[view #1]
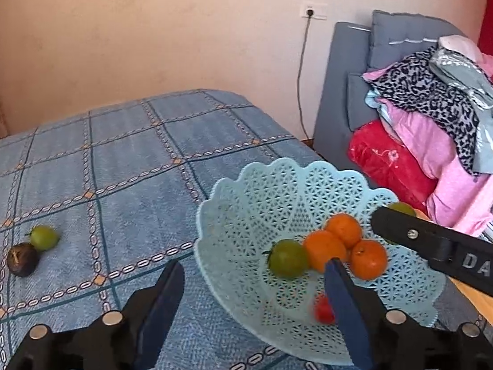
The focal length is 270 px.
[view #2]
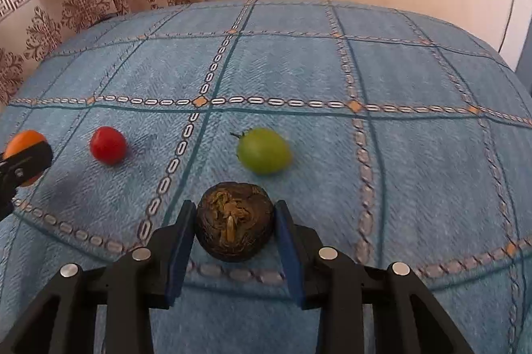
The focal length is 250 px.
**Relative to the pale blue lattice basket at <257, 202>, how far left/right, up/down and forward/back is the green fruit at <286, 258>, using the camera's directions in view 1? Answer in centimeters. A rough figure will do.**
right by 2; down by 4; back by 6

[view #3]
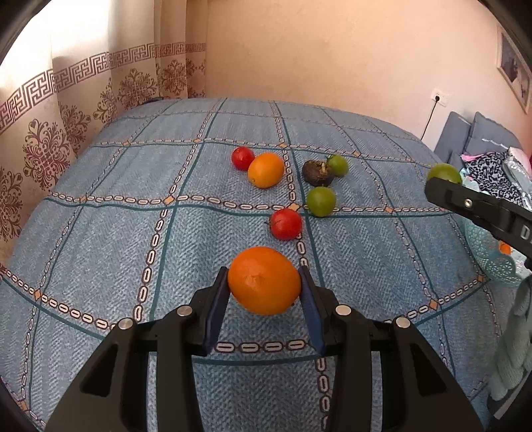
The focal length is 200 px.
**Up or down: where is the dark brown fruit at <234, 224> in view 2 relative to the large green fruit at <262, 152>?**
down

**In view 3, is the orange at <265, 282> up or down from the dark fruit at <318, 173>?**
down

